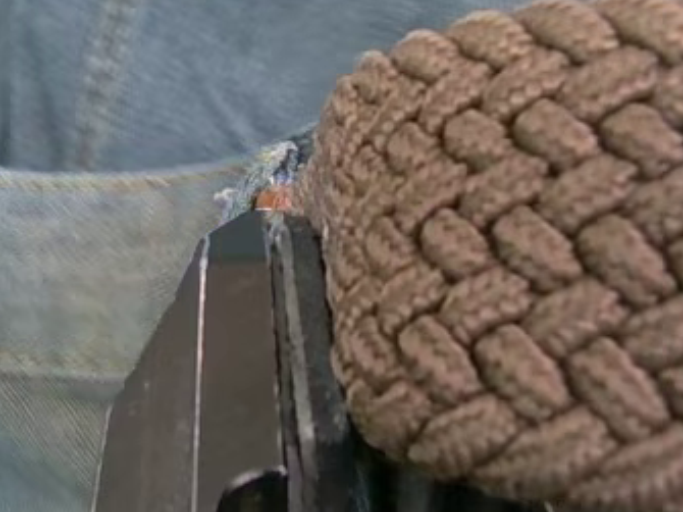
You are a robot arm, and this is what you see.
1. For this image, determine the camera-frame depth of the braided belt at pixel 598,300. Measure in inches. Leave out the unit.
2.3
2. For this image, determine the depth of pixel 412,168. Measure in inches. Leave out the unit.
2.5
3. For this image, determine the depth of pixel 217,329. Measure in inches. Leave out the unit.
2.6
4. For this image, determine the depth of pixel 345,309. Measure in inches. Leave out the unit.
2.5
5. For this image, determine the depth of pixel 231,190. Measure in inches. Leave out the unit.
5.2
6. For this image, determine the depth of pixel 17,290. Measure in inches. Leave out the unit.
5.6
